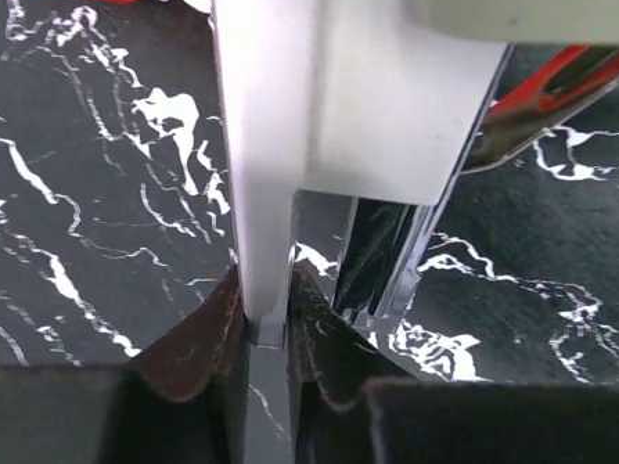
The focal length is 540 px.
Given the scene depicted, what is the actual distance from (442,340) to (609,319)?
0.198ft

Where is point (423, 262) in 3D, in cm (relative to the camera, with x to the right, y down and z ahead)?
(4.6, 1.2, 22.3)

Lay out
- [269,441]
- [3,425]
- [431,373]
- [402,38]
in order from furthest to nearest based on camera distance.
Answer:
[269,441] > [431,373] > [402,38] > [3,425]

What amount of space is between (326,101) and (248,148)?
0.012m

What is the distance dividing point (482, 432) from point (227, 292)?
0.303 ft

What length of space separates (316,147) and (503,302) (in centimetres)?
16.2

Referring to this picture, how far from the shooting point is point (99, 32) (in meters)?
0.272

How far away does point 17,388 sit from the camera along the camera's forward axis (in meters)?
0.033

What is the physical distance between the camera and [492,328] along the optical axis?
217 mm

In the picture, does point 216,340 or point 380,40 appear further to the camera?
point 216,340

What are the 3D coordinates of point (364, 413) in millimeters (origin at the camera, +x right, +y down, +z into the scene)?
(4, 14, 41)

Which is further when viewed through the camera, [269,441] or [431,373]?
[269,441]

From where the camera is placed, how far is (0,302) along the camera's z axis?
337 millimetres

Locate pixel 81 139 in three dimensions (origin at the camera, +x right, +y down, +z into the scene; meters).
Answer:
(-0.126, -0.051, 0.288)

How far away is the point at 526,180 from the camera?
0.667 feet

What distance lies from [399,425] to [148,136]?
25.7 centimetres

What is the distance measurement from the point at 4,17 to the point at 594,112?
309 millimetres

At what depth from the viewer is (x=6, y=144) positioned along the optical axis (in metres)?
0.314

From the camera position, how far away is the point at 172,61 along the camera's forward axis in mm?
257

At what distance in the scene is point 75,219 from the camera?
0.980ft

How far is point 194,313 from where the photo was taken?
0.107m

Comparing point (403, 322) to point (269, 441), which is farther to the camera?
point (269, 441)

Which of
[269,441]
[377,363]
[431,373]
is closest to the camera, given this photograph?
[377,363]
